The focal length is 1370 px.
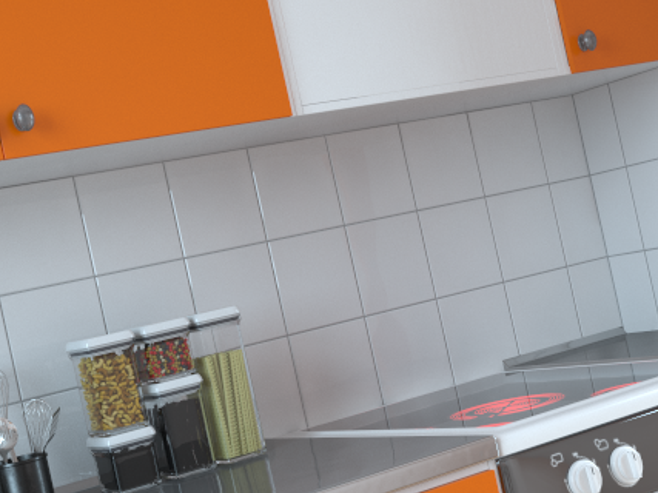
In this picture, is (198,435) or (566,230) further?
(566,230)

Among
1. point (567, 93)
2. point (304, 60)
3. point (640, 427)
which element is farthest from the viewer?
point (567, 93)

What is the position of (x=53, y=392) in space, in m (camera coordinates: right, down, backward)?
(-0.48, 0.26, -2.36)

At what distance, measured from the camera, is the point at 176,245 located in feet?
8.30

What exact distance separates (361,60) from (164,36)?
39 cm

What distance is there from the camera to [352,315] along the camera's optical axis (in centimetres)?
273

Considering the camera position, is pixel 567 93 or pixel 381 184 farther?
pixel 567 93

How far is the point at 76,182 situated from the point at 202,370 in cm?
42

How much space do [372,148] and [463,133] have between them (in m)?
0.24

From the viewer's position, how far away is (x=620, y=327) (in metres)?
3.13

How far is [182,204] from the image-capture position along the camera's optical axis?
255 centimetres

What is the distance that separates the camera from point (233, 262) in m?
2.59

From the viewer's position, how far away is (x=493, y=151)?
299 cm

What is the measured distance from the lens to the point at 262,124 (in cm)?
230

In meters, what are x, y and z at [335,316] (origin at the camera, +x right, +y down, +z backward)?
(0.01, 0.14, -2.71)

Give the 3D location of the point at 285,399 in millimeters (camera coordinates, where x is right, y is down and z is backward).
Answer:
(-83, 295, -2619)

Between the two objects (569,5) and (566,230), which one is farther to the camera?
(566,230)

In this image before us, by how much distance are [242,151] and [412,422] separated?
0.64m

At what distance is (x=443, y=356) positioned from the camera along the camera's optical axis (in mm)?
2844

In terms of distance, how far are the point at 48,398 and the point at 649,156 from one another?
4.61 feet

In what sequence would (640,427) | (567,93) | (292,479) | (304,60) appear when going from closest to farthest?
(292,479) → (640,427) → (304,60) → (567,93)

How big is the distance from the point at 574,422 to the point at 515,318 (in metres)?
0.86

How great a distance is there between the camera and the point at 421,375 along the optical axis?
9.21 ft
